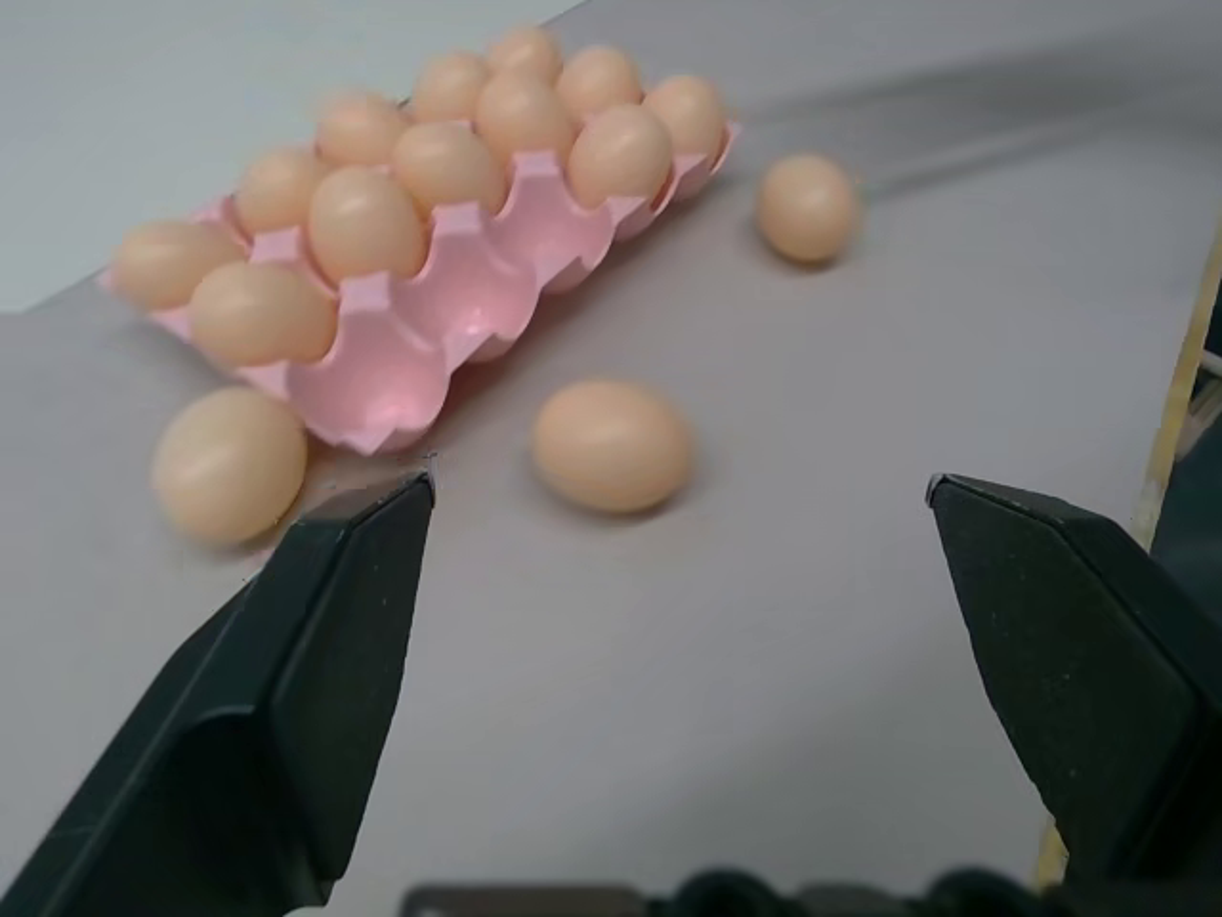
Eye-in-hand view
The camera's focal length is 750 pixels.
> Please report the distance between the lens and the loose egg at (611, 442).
approx. 20.9 centimetres
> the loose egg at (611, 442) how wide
approx. 4.8 centimetres
